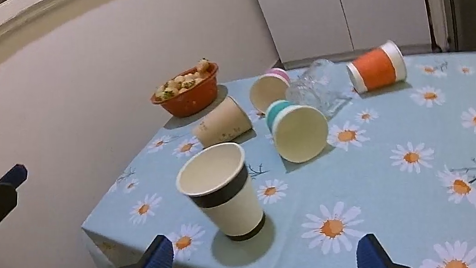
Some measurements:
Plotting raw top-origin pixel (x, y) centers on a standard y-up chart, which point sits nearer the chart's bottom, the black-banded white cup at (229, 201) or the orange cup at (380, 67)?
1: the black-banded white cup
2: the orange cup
2
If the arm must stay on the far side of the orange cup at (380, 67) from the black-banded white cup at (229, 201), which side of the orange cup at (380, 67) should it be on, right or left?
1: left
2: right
2
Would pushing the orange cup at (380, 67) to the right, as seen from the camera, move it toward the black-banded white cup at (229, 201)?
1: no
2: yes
1
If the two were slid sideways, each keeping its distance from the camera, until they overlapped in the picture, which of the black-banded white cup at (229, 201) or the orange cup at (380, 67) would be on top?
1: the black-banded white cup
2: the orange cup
1
